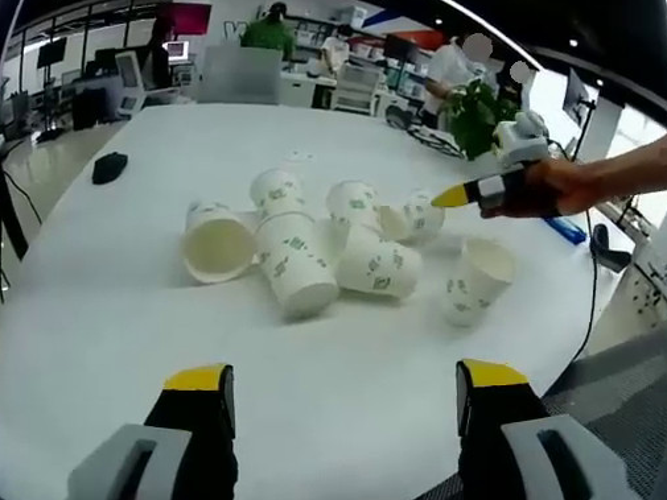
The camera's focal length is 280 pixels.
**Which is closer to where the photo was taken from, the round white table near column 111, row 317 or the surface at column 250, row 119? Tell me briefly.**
The nearer one is the round white table near column 111, row 317.

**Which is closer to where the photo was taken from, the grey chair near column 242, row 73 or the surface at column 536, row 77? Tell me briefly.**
The nearer one is the grey chair near column 242, row 73.

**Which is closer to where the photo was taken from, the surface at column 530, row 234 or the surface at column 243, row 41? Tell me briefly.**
The nearer one is the surface at column 530, row 234.

